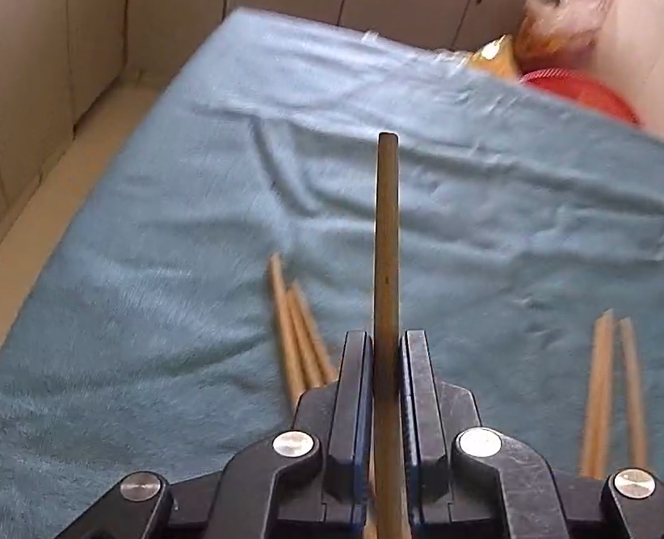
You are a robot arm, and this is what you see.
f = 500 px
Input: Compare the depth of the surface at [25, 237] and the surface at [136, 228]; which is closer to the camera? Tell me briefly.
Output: The surface at [136, 228] sits closer.
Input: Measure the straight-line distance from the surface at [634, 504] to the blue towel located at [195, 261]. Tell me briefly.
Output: Roughly 266 millimeters.
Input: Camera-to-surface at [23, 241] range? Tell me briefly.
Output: Roughly 1095 millimeters.
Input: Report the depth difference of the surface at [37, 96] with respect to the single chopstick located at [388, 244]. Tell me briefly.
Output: It's 924 millimeters farther away.
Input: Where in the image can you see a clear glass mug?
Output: This image doesn't seem to have a clear glass mug in it.
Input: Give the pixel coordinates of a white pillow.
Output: I can't see the white pillow here.
